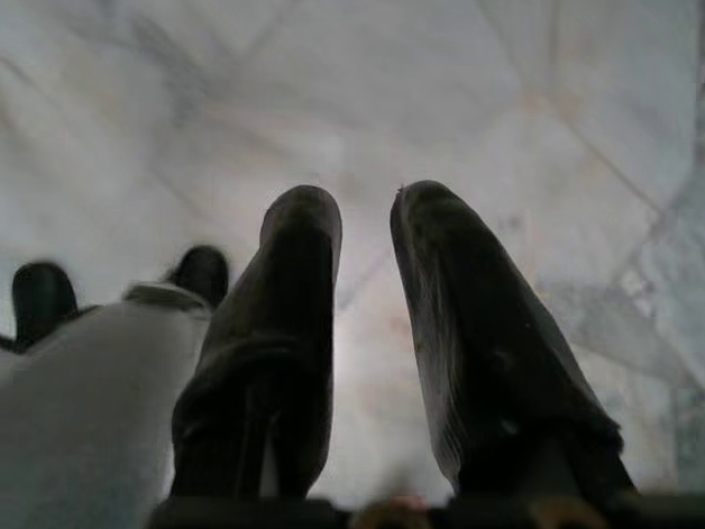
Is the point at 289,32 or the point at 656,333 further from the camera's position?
the point at 656,333

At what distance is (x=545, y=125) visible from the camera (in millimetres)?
628

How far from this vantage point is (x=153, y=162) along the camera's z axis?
592 mm

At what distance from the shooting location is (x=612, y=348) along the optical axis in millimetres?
691

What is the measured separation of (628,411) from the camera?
708 mm

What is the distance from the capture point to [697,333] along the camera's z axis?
705mm

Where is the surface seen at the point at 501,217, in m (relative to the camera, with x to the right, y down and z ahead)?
(0.214, -0.068, 0.644)

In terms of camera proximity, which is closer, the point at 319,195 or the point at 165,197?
the point at 319,195

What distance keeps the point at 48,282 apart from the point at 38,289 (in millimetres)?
14

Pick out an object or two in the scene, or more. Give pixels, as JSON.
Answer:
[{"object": "floor", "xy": [388, 84]}]

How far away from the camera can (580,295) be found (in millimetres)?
675

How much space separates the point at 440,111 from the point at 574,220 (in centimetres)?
25.7

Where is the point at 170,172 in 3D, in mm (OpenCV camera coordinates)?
(-243, -123, 596)

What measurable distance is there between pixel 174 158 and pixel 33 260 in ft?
0.765

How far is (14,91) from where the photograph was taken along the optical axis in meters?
0.571

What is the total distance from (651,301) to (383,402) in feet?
1.442

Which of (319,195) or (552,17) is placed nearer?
(319,195)

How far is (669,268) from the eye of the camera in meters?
0.678
